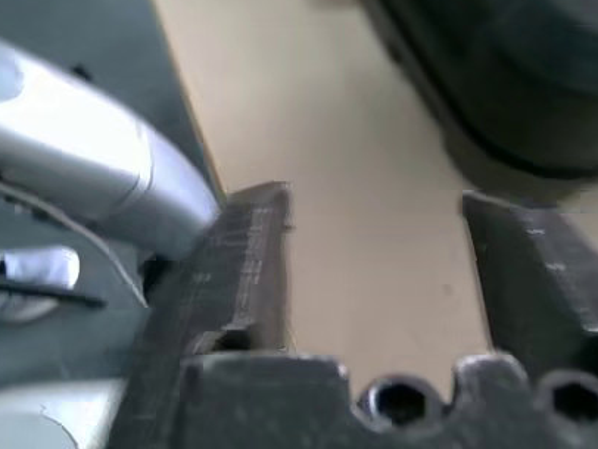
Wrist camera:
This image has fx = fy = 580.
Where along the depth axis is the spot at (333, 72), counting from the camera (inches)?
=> 7.5 in.
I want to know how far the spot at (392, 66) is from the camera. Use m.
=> 0.190 m.
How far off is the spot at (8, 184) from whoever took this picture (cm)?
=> 39.1 cm.
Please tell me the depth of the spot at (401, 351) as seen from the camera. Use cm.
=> 15.8 cm.
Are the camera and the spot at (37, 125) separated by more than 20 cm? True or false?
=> True.
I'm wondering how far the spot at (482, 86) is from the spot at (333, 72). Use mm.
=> 61 mm.
